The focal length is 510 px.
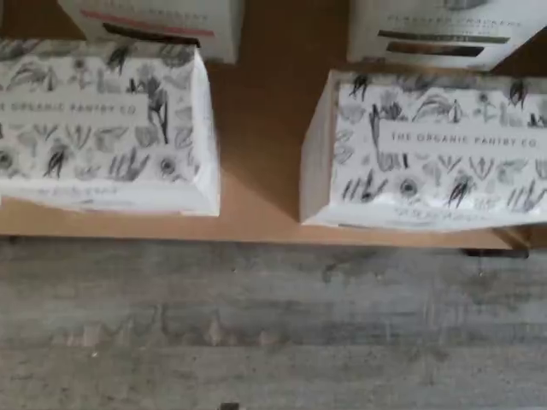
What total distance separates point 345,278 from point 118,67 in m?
0.31

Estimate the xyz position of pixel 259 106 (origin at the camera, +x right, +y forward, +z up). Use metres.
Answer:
(-0.018, 0.421, 0.088)

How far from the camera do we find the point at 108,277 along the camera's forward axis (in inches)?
18.61

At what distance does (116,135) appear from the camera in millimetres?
230

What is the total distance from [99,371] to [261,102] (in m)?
0.28

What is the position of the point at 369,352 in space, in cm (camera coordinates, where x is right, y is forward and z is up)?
(8.2, 47.8, -12.8)

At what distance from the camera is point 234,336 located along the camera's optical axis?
473mm

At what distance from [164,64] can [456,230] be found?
9.29 inches

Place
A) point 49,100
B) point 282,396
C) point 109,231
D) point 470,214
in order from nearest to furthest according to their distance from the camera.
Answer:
point 49,100, point 470,214, point 109,231, point 282,396

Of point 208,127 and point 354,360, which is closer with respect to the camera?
point 208,127

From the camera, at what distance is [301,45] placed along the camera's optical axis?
425 mm

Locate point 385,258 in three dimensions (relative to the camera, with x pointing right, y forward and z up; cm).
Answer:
(10.0, 49.0, -4.2)

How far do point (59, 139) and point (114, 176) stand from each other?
0.093 feet

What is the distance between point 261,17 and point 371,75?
21.9 centimetres

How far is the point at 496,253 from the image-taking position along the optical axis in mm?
493

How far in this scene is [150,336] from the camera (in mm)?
468

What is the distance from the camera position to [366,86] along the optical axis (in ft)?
0.77

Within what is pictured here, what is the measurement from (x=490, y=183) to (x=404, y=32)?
0.17 metres

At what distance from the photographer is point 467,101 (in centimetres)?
23.6

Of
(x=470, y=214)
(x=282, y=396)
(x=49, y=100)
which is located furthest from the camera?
(x=282, y=396)

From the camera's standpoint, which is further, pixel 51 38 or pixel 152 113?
pixel 51 38

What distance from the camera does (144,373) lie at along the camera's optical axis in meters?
0.46

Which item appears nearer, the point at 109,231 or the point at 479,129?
the point at 479,129
